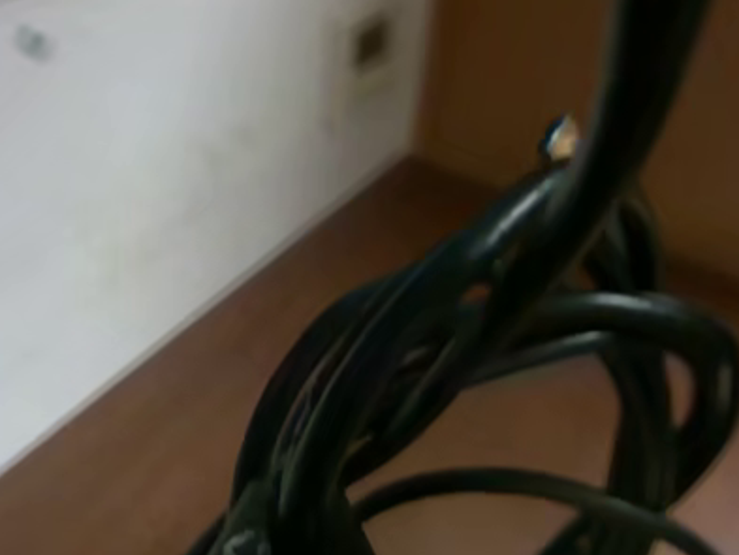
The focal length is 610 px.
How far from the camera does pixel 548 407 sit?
2.050 feet

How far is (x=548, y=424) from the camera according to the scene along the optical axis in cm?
61.0

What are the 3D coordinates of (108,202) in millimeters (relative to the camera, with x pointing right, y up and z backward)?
(-216, 62, -486)

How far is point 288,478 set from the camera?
8.8 cm

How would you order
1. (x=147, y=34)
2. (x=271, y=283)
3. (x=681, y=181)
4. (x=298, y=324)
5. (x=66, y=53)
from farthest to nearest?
(x=681, y=181)
(x=271, y=283)
(x=298, y=324)
(x=147, y=34)
(x=66, y=53)

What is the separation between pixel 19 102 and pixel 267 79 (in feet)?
0.87

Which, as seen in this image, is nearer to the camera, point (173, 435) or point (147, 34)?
point (147, 34)

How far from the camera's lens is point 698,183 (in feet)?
2.54

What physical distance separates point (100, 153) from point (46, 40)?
96 millimetres

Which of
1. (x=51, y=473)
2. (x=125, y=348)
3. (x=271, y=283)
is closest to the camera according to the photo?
(x=51, y=473)

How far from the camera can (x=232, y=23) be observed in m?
0.53

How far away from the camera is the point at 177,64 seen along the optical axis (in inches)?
19.35

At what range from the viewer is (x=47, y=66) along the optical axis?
1.286ft

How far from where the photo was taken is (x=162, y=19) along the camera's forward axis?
0.46 metres

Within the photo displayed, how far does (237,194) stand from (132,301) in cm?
15.9

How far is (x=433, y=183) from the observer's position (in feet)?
3.03

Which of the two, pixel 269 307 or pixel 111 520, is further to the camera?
pixel 269 307

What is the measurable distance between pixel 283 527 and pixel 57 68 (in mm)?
419

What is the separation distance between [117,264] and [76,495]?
0.668ft

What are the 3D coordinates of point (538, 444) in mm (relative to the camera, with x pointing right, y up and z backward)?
(158, -158, -590)

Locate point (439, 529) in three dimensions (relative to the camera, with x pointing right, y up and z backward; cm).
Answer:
(5.7, -21.2, -51.3)

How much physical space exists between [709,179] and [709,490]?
373mm

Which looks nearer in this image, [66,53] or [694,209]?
[66,53]
